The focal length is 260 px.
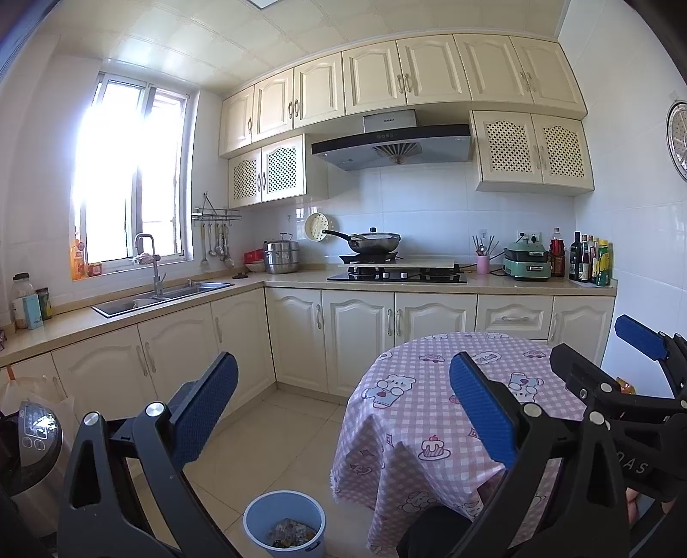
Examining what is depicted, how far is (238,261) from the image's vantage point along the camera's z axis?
2.117 metres

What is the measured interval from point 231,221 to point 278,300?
3.001ft

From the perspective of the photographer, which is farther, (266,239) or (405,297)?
(266,239)

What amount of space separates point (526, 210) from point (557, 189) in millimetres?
293

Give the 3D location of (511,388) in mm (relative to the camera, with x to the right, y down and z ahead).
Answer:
(360, 233, 451)

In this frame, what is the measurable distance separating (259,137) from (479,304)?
5.773 feet

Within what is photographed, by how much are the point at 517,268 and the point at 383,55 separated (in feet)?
4.874

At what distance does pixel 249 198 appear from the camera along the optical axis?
1.904 m

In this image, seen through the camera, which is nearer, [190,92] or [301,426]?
[301,426]

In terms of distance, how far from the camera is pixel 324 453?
3.675 ft

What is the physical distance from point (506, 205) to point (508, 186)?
0.684ft

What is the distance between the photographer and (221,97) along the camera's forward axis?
1730 mm

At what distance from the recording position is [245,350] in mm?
1459

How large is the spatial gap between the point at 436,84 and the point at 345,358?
165.7 cm

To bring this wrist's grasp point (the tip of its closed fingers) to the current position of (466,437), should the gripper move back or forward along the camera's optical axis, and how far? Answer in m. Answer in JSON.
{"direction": "forward", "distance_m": 0.211}

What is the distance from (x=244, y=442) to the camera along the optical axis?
46.00 inches

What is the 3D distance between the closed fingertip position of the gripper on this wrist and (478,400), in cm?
7.0

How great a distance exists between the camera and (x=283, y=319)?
1601mm

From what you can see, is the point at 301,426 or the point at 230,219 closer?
the point at 301,426

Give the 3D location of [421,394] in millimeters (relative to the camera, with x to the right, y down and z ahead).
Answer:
(160, 237, 497)

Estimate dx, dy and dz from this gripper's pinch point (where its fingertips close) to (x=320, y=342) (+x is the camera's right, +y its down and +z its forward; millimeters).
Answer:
(-130, 334, 1389)

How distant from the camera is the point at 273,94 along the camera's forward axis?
5.096 feet

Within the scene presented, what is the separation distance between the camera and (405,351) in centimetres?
71.3

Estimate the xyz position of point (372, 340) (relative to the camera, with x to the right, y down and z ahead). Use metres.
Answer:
(0.155, 0.325, 1.384)

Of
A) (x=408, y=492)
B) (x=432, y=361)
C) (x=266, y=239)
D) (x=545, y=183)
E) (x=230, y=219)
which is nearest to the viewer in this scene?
(x=408, y=492)

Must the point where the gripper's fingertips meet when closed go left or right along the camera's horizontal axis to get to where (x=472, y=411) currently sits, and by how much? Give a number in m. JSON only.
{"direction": "right", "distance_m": 0.053}

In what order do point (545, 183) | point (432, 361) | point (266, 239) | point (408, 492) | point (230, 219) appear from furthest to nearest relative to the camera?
point (266, 239)
point (230, 219)
point (545, 183)
point (432, 361)
point (408, 492)
